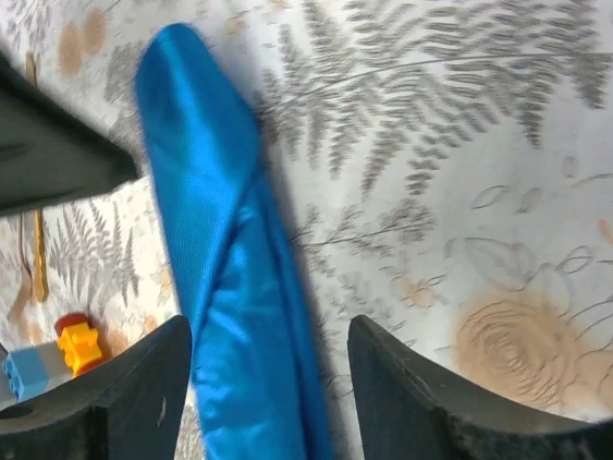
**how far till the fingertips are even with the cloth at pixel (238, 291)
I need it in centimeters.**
5.1 cm.

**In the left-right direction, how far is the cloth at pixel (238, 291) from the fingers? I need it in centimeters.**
1.4 cm left.

